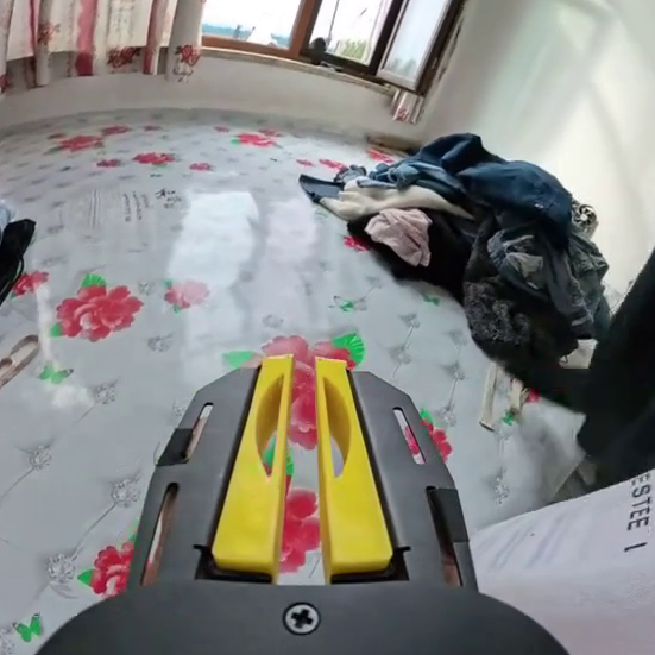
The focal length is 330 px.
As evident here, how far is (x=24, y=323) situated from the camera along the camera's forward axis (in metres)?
0.567

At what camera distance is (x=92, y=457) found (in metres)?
0.440

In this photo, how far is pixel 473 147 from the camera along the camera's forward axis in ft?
3.569

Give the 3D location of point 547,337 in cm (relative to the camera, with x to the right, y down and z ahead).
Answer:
(71.3, 1.7, 95.3)

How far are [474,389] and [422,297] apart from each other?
14.46 inches

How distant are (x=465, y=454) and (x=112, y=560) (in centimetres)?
69.5

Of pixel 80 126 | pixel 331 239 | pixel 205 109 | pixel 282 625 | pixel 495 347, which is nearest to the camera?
pixel 282 625

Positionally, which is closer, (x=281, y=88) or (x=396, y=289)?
(x=396, y=289)

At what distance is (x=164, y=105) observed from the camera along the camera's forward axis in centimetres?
193.0

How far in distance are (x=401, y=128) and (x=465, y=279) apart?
2410 mm

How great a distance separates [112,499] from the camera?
0.406 meters

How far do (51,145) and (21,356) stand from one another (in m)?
1.608

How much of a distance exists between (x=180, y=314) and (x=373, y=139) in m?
2.794

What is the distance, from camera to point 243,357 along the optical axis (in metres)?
0.682

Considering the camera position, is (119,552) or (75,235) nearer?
(119,552)

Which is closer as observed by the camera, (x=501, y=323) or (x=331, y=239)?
(x=501, y=323)

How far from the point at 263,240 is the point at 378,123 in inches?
93.24

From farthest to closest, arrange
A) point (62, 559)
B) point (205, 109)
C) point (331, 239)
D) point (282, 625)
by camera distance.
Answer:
point (205, 109), point (331, 239), point (62, 559), point (282, 625)

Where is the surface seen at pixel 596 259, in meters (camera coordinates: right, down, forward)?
(0.975, -0.267, 0.982)

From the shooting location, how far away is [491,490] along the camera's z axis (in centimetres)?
61.2

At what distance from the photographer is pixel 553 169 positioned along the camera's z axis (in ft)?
6.595

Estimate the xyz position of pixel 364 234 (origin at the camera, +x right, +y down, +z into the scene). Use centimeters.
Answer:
(13.9, -35.0, 123.7)

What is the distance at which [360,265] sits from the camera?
1102mm
